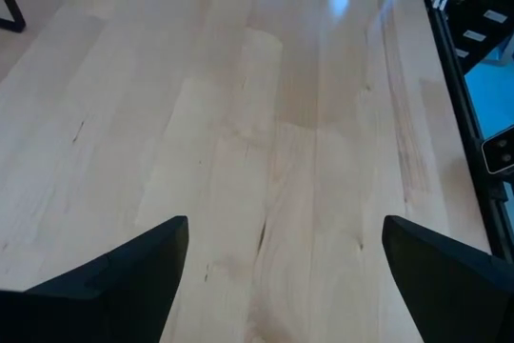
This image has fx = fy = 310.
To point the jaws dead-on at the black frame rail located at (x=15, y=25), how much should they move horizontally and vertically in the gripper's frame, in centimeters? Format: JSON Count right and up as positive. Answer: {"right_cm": -23.3, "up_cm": 8.9}
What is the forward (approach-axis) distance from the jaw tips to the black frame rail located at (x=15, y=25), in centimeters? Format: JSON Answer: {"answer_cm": 21.6}
